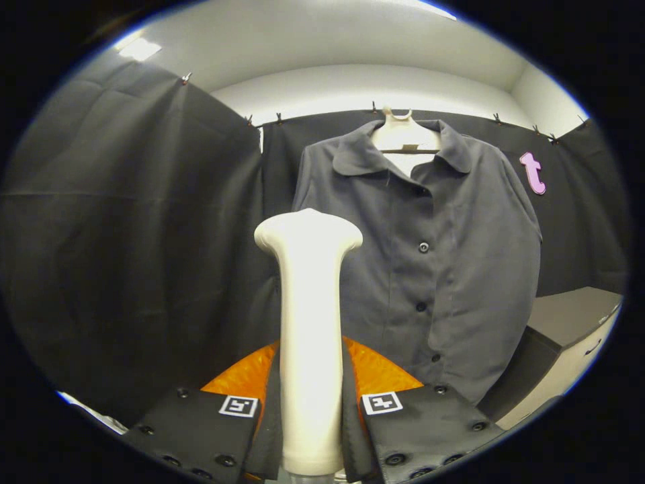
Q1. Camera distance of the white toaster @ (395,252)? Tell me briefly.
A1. No white toaster in view, so I can't say.

Q2. Of the dark grey button-up shirt @ (447,262) and the spot at pixel (240,354), which one is farther from the camera? Tell me briefly.
A2. The spot at pixel (240,354) is the farther one.

Q3. Where in the image do you see the white garment steamer, and how far from the camera (in mm)?
A3. (309,322), 112 mm

